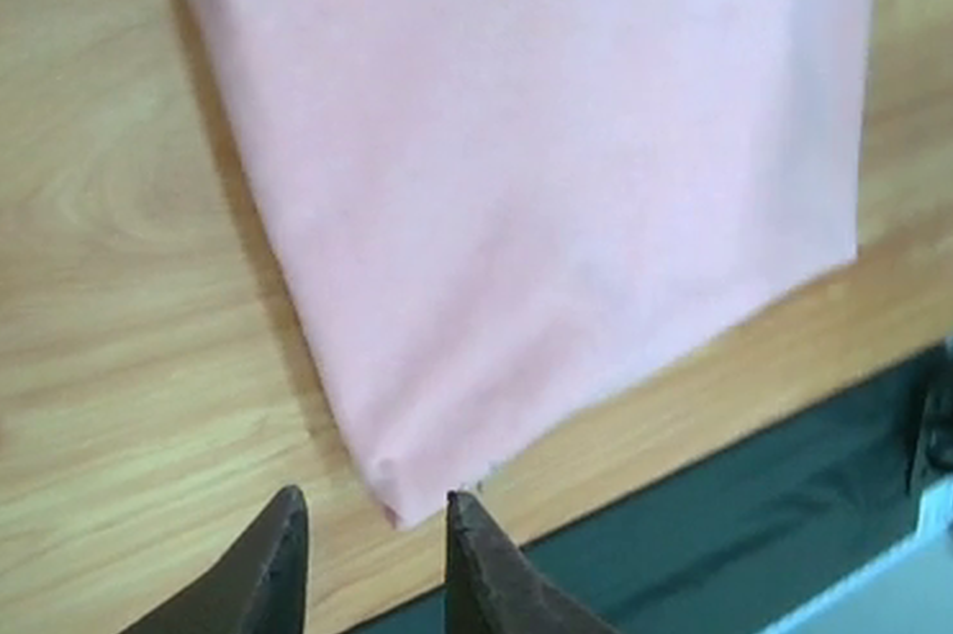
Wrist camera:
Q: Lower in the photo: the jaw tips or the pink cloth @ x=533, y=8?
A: the jaw tips
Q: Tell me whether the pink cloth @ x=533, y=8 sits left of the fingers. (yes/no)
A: no
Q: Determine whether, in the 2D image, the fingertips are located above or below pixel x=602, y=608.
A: above
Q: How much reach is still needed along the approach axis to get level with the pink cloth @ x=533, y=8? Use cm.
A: 16.9 cm
